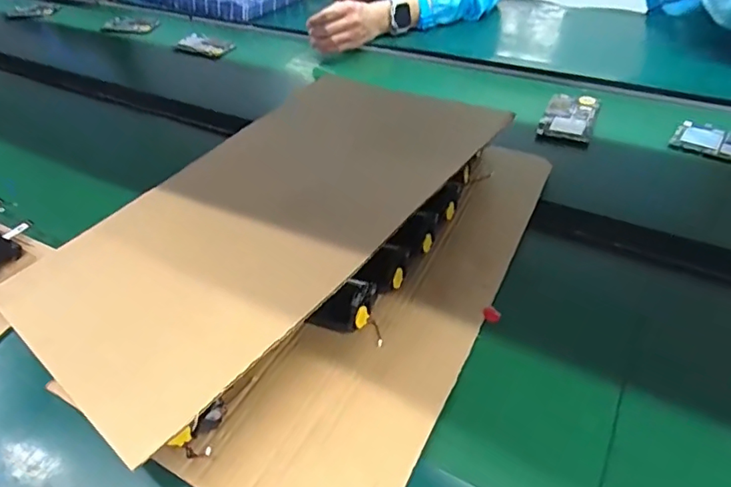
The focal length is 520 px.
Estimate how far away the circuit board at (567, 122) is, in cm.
72.2
